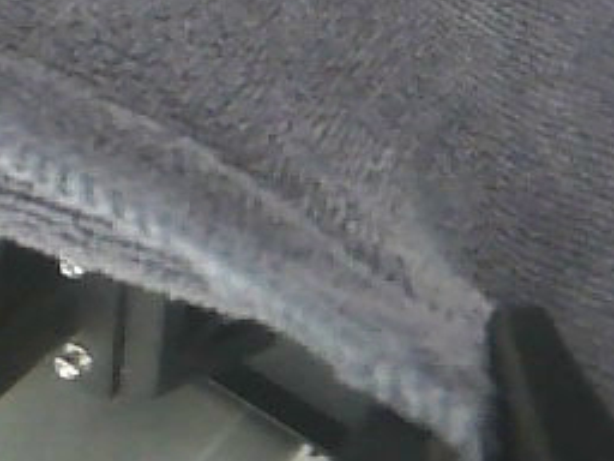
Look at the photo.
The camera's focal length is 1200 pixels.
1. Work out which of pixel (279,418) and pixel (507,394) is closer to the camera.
pixel (507,394)
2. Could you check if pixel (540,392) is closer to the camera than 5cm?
no
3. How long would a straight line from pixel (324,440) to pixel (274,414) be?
1.8cm
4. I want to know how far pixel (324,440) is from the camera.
40.1cm
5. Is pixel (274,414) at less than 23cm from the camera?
no
